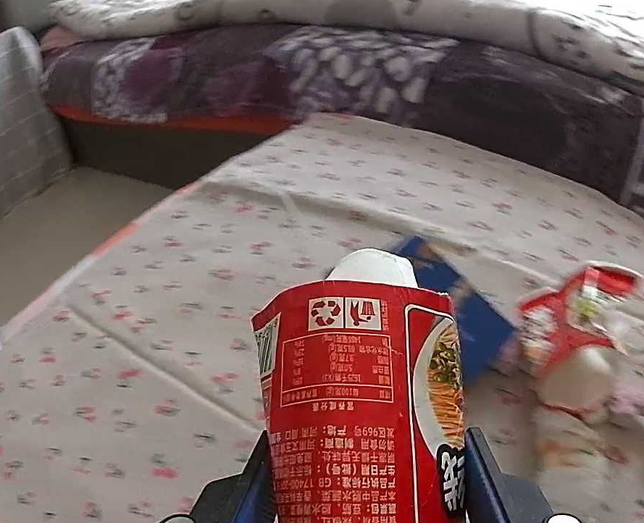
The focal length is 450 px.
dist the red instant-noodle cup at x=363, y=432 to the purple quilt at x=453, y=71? 51.6 centimetres
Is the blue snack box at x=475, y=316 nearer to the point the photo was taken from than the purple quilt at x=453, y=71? yes
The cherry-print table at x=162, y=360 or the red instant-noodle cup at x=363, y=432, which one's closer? the red instant-noodle cup
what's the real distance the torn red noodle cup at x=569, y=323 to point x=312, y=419 19.1 centimetres
